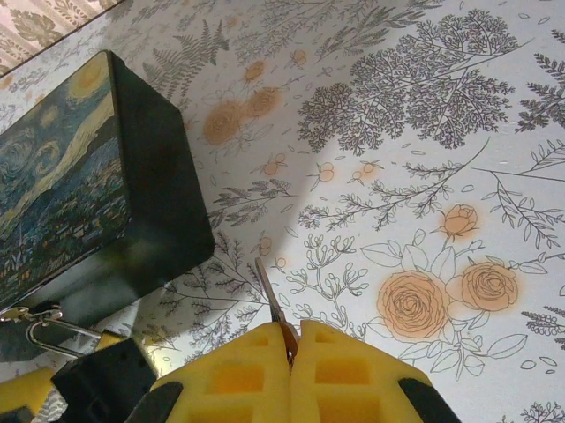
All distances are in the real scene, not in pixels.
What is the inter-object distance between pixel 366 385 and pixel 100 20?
1.962 feet

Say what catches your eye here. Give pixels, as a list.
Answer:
- key [267, 291]

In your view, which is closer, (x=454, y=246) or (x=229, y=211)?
(x=454, y=246)

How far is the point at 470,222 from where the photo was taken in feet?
0.650

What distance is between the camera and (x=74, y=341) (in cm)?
30.6

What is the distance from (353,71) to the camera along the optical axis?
0.269 m

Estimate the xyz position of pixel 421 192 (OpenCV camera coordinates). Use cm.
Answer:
(8.6, -1.2, 21.6)

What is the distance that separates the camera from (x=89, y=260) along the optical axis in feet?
0.680

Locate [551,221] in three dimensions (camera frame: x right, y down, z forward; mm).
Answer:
(142, 6, 181)

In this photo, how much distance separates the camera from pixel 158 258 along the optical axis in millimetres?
238

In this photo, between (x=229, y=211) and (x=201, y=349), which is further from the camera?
(x=229, y=211)

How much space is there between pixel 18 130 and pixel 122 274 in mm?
178

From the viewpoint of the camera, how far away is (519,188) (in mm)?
193

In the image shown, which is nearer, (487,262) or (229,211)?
(487,262)

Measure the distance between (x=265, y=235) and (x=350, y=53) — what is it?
0.528 ft

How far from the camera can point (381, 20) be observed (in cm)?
27.2

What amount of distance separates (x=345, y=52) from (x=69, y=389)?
0.300m

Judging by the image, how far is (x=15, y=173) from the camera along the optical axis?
0.277 metres
